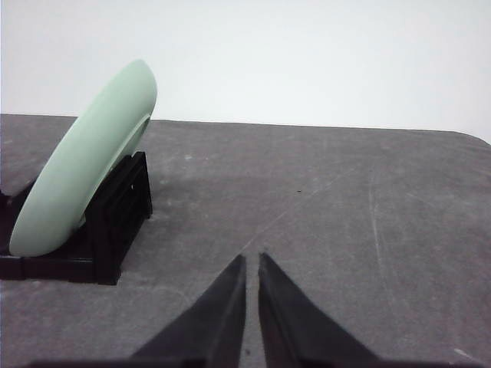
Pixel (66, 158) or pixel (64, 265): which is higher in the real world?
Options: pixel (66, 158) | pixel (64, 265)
pixel (66, 158)
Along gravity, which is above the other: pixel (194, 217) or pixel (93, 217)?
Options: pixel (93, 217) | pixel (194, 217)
pixel (93, 217)
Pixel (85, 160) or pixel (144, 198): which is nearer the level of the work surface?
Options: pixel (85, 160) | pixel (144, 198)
pixel (144, 198)
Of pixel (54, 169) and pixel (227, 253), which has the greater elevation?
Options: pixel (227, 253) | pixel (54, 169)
pixel (54, 169)
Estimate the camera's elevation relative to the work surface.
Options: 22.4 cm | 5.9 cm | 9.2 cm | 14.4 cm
22.4 cm
